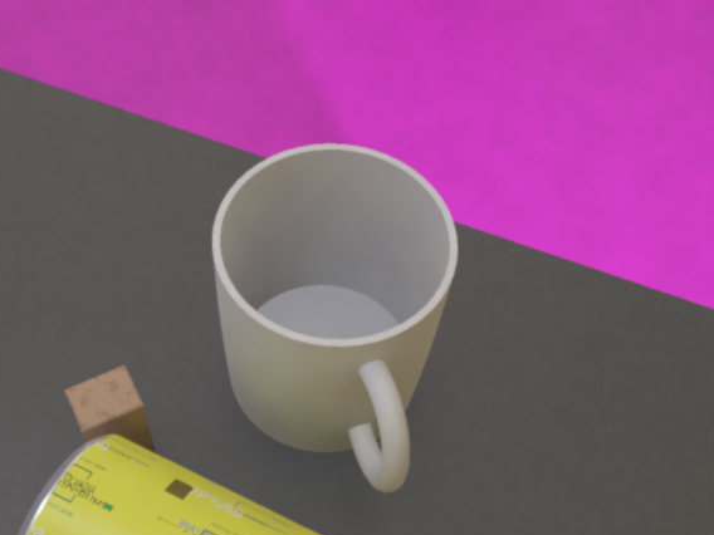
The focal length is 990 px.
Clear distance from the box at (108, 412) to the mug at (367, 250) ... 4.0cm
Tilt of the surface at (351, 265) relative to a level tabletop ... 88 deg
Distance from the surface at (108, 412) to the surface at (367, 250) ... 13.3cm
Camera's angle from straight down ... 33 deg
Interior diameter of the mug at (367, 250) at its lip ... 8.4cm
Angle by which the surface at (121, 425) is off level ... 90 deg
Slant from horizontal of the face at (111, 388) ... 0 deg
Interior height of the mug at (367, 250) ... 9.5cm
